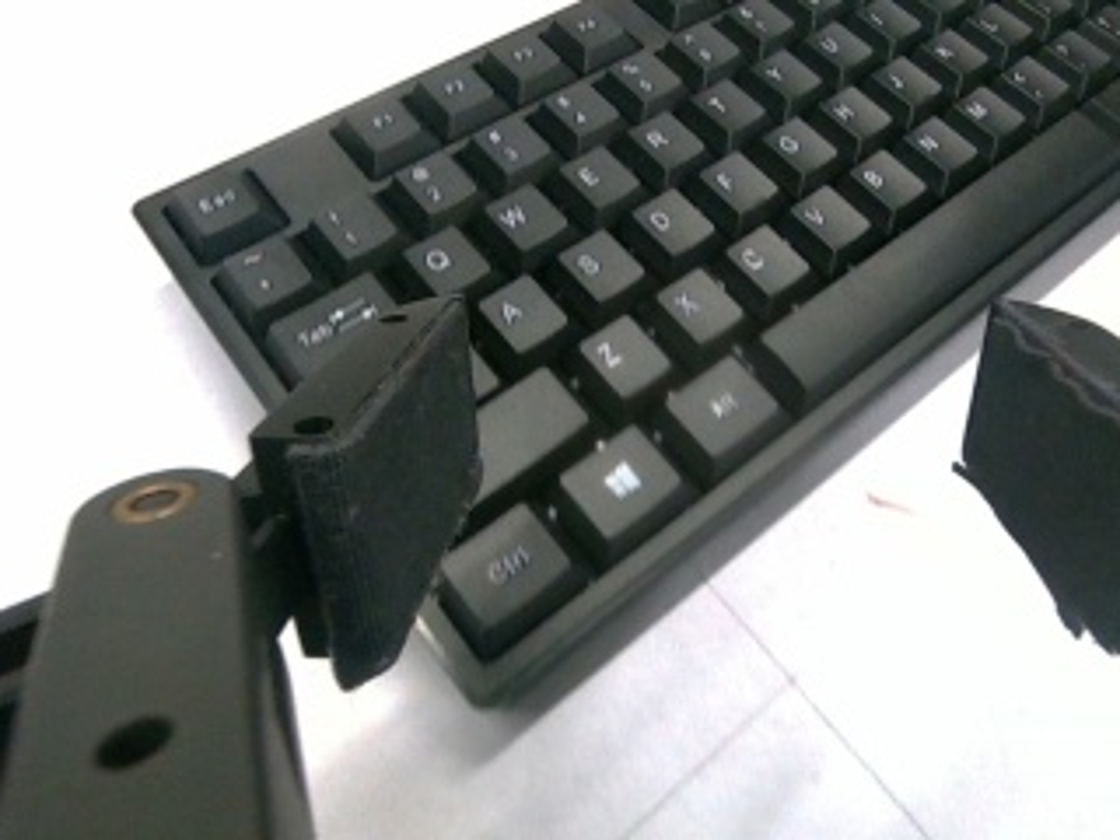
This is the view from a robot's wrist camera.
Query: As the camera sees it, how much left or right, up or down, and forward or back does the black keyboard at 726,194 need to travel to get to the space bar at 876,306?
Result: Right 3 cm, down 3 cm, back 1 cm.
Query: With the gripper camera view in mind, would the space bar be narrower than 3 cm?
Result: Yes.
